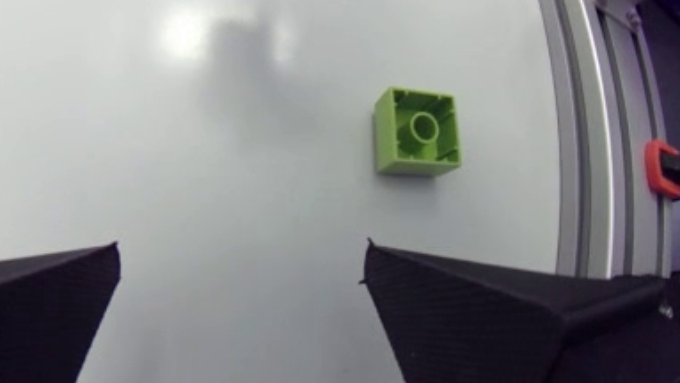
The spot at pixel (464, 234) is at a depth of 18.4cm.
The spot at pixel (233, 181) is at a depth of 15.9cm.
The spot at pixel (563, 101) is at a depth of 21.3cm.
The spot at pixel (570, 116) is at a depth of 20.7cm.
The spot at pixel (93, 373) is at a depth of 13.0cm.
